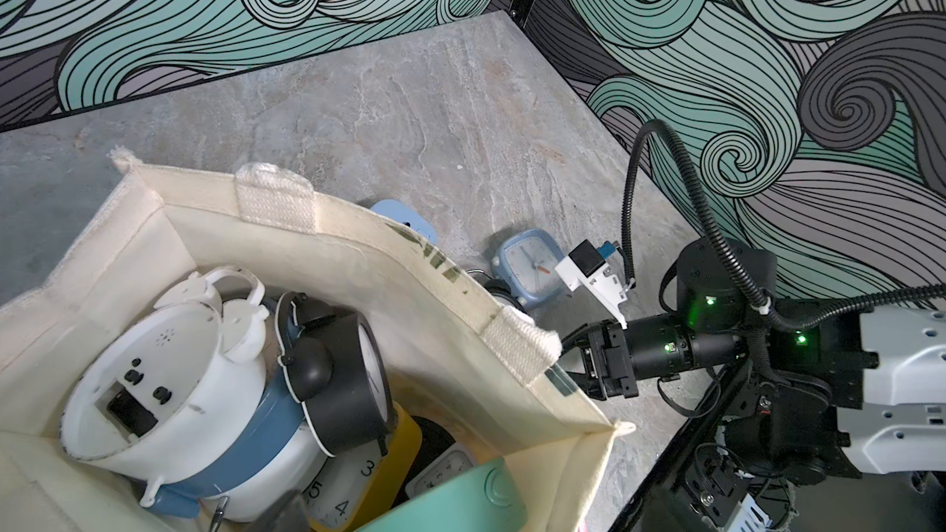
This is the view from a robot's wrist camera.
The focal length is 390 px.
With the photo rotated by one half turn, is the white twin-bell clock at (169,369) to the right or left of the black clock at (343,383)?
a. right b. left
a. right
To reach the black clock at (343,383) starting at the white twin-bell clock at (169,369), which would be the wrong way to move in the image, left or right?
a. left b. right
a. left
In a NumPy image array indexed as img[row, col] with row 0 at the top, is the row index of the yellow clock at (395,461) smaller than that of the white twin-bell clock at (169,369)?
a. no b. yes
a. no
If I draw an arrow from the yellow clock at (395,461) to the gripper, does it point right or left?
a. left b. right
b. right
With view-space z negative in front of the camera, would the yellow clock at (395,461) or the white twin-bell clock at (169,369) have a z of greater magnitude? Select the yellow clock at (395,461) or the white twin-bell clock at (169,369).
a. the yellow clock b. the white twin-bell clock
a. the yellow clock
